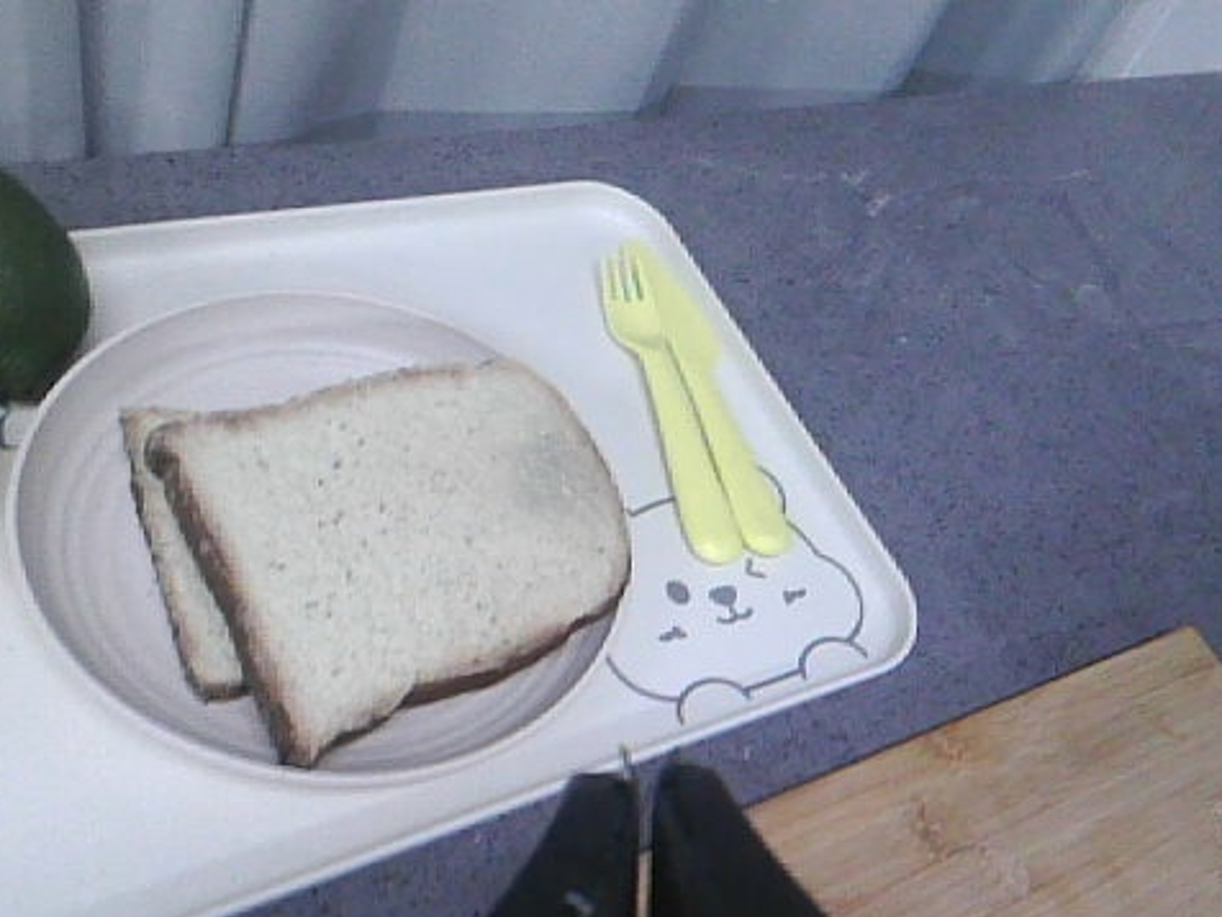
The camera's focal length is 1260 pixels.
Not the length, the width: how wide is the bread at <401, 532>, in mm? To fit around the bread at <401, 532>, the fingers should spread 134mm.
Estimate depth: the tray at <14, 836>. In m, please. From where the picture was taken, the tray at <14, 836> is about 0.347m away.
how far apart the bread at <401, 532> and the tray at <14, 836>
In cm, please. As the crow flies, the bread at <401, 532> to the tray at <14, 836> is 13.4cm.
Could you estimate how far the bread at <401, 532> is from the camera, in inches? Seen from the camera, the bread at <401, 532> lies at a depth of 15.1in.
